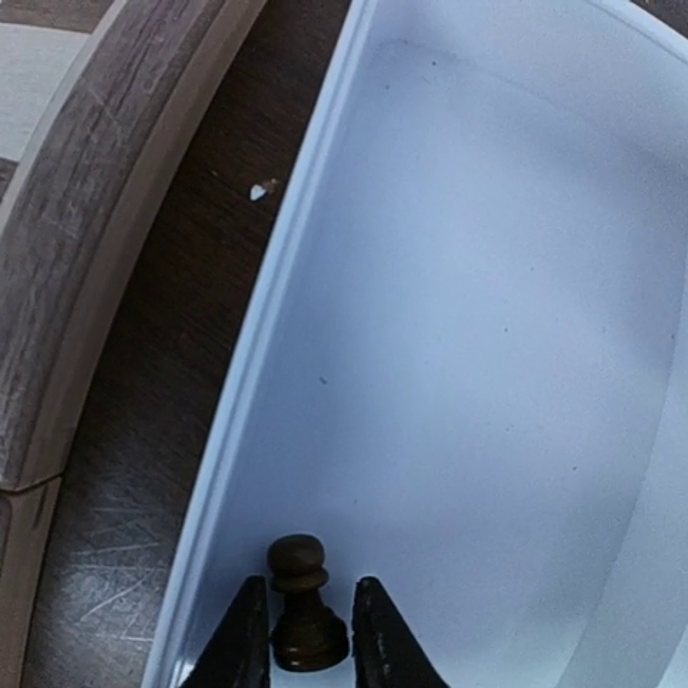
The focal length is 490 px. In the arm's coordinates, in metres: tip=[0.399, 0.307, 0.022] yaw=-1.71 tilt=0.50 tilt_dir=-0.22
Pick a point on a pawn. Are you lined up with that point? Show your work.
Pawn: pixel (311, 637)
Where the gripper would land: (311, 600)
Error right in the image ≈ 0.000 m
Error up in the image ≈ -0.007 m
Image right, in the arm's axes = (cos(yaw), sin(yaw)) = (cos(-1.71), sin(-1.71)) = (-0.139, -0.990)
Image up, in the arm's axes = (-sin(yaw), cos(yaw)) = (0.990, -0.139)
Move = error right × image right + error up × image up = 0.000 × (-0.139, -0.990) + (-0.007) × (0.990, -0.139) = (-0.007, 0.001) m
New position = tip + move = (0.399, 0.307) + (-0.007, 0.001) = (0.392, 0.308) m
Distance to move = √((-0.007)² + 0.001²) = 0.007 m
Lined up (within 0.02 m)? 0.007 < 0.02, so yes
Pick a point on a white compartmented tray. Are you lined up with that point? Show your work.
White compartmented tray: pixel (489, 390)
Where the gripper would land: (311, 600)
Error right in the image ≈ 0.039 m
Error up in the image ≈ 0.043 m
Image right, in the arm's axes = (cos(yaw), sin(yaw)) = (cos(-1.71), sin(-1.71)) = (-0.139, -0.990)
Image up, in the arm's axes = (-sin(yaw), cos(yaw)) = (0.990, -0.139)
Move = error right × image right + error up × image up = 0.039 × (-0.139, -0.990) + 0.043 × (0.990, -0.139) = (0.037, -0.045) m
New position = tip + move = (0.399, 0.307) + (0.037, -0.045) = (0.436, 0.262) m
Distance to move = √(0.037² + (-0.045)²) = 0.058 m
Lined up (within 0.02 m)? 0.058 ≥ 0.02, so no
